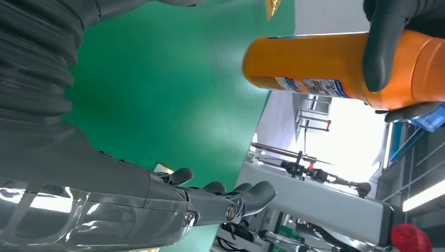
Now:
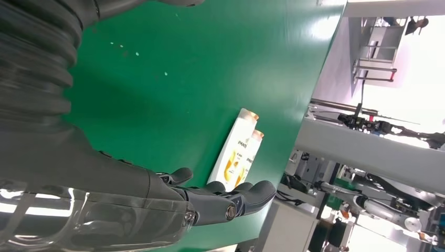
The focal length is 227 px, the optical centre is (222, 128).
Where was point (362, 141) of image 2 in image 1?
[302, 189]
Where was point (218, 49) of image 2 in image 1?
[123, 97]
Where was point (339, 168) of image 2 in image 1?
[282, 217]
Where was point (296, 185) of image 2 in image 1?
[242, 233]
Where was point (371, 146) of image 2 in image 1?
[310, 195]
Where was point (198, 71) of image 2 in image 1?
[90, 122]
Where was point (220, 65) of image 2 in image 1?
[126, 116]
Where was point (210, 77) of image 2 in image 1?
[110, 129]
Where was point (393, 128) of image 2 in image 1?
[328, 177]
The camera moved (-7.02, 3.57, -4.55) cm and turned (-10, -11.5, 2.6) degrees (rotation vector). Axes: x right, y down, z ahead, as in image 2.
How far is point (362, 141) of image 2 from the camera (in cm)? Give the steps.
Same point in image 1: (302, 189)
Lens distortion: small
Corrected for the turn = (302, 189) rotated by (10, 11.5, -2.6) degrees = (356, 147)
Disparity in x = 356 - 362 = -6 px, too small to triangulate
Depth by eye ≈ 149.3 cm
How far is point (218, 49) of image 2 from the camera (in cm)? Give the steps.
Same point in image 1: (123, 97)
Lens distortion: small
Corrected for the turn = (123, 97) rotated by (10, 11.5, -2.6) degrees = (169, 62)
Disparity in x = 169 - 218 = -49 px
Pixels from centre = 169 - 222 = -53 px
Depth = (focal length · move right - pixels from centre · move ahead) / disparity = (227 · (-7.02) - (-53) · (-4.55)) / (-49) = (-1593.54 - 241.15) / (-49) = -1834.69 / (-49) = 37.4 cm
